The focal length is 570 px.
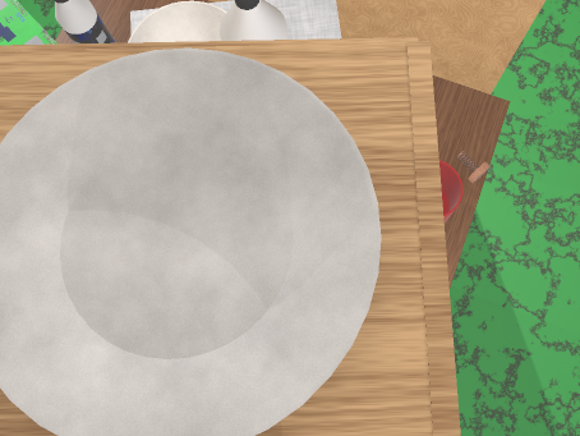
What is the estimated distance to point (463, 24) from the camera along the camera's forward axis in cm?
118.6

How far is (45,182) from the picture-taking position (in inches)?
13.96

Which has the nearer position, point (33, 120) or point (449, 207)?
point (33, 120)

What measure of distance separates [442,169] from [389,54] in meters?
0.50

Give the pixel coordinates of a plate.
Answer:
(169, 253)

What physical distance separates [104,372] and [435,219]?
0.21m

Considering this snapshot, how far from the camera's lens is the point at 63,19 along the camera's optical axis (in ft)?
2.89

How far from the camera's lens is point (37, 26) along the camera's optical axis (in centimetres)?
79.3

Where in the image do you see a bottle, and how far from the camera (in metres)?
[78,15], 0.878 metres

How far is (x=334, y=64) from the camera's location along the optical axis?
376mm

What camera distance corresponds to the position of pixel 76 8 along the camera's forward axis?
87.0cm

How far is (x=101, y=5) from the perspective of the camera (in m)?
1.04

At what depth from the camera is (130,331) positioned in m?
0.33

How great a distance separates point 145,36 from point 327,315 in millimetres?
771

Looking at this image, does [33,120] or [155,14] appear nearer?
[33,120]

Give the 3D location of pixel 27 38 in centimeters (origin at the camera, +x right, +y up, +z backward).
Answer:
(-35.3, 24.1, -78.9)

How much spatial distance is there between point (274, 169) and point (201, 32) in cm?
70.5

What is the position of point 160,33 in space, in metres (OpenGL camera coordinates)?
(-0.217, 0.309, -0.969)
